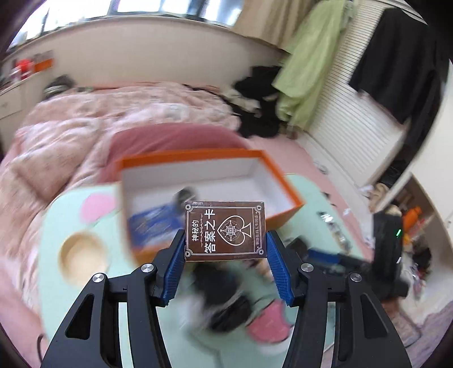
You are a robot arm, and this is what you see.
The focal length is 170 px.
Q1. narrower than 0.083 m, the brown card box? Return JSON.
A1. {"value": true}

